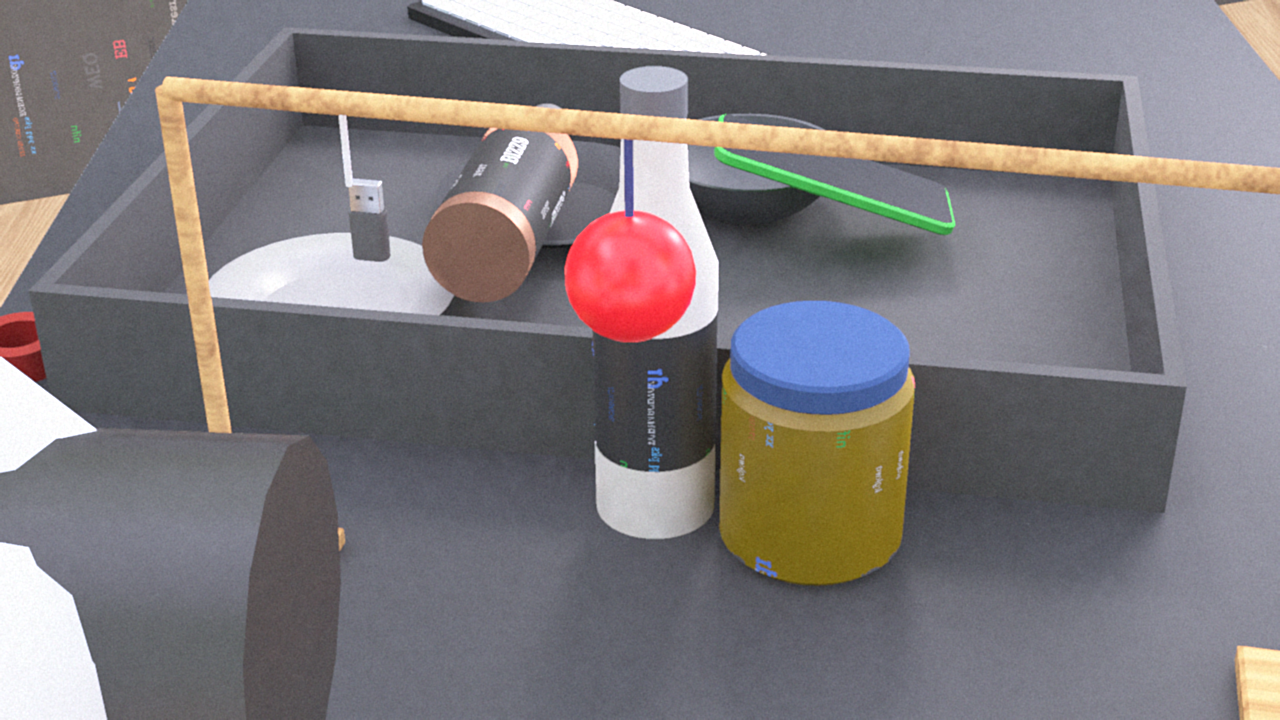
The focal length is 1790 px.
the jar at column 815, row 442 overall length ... 5 inches.
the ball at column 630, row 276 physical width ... 2 inches.
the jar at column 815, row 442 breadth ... 3 inches.
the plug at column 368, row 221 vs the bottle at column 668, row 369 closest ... The plug.
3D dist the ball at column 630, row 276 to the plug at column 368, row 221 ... 4 inches.
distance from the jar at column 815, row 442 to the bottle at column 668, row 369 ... 3 inches.
